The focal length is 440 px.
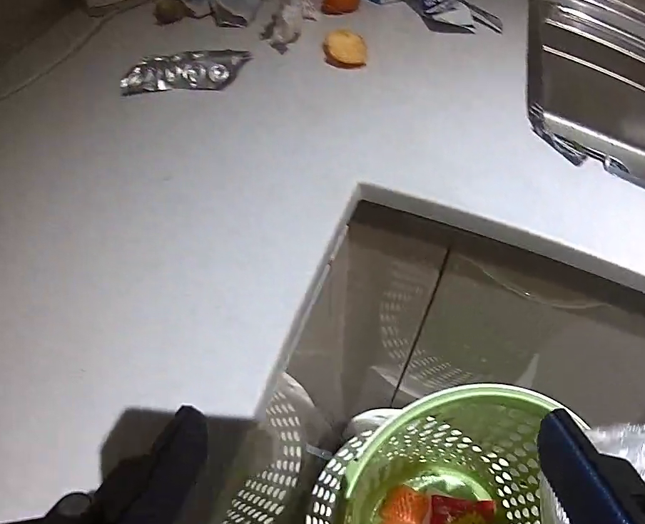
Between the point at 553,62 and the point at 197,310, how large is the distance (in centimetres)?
63.5

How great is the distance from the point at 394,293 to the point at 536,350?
0.488ft

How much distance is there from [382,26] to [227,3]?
177mm

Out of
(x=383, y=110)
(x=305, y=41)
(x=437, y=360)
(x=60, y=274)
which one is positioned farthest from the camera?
(x=437, y=360)

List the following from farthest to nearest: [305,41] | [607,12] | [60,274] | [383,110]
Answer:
[607,12] > [305,41] > [383,110] > [60,274]

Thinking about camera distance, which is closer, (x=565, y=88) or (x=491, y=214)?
(x=491, y=214)

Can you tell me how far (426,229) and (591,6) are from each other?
1.861 ft

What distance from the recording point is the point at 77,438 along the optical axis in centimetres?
19.2

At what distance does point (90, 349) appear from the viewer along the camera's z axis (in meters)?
0.221

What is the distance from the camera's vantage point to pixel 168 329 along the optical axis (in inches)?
8.91

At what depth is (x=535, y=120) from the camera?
1.068 feet

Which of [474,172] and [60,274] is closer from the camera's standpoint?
[60,274]

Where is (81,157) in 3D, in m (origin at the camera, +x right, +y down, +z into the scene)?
(-0.198, -0.089, 0.316)

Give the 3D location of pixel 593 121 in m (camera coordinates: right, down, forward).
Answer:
(0.440, -0.246, 0.604)

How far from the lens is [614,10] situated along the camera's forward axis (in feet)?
1.716

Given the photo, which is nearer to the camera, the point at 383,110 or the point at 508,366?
the point at 383,110

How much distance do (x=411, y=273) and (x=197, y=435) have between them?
28.0 centimetres

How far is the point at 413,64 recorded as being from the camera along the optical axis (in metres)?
0.371

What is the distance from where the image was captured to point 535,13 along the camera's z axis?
47.3cm

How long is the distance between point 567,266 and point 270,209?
0.207 m

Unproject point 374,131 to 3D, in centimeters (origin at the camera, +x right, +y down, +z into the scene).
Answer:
(3.6, -9.6, 31.2)

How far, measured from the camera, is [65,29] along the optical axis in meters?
0.501

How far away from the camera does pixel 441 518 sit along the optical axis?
48.4cm
